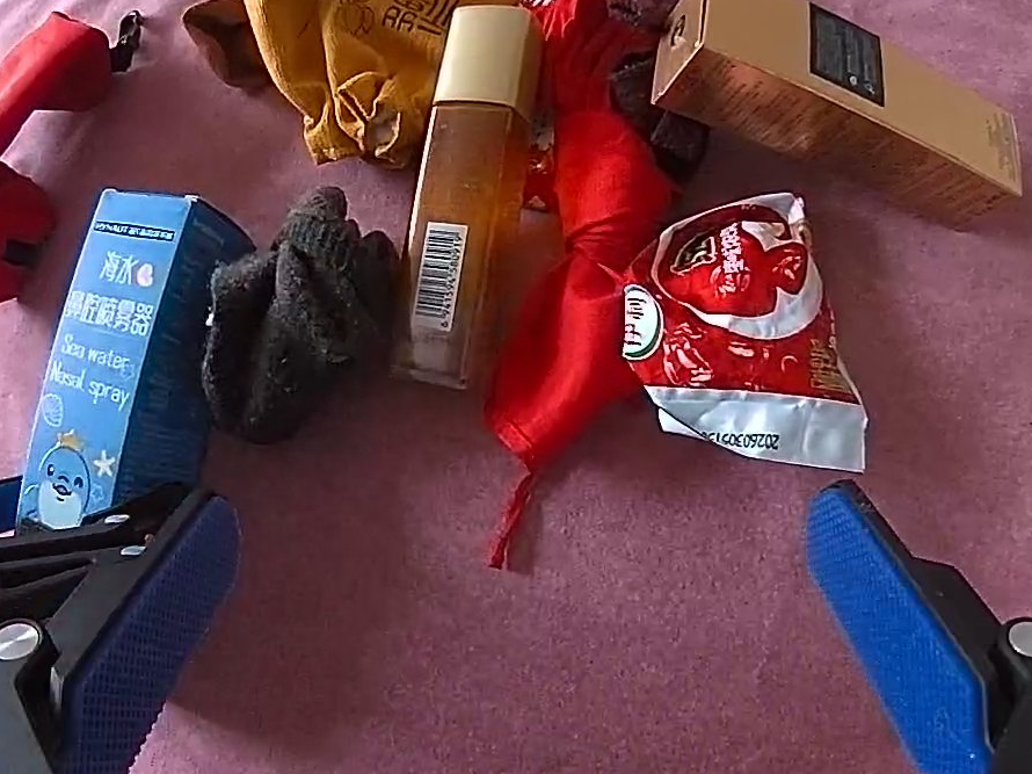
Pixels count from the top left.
**If the robot picked up the bottle, which way would it have to carry it in the image to reach the snack packet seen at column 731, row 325, down or up?**
down

**Move the snack packet, not the camera: which way, horizontally, gets it centred in the image?**
left

**Starting at the bottle in the picture, would you move down or up to reach the knitted sock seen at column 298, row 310?**
down

**From this view, does the bottle appear wider than 60 millimetres?**
nope

**Which way must the bottle move to reach the knitted sock, left or right?**
left

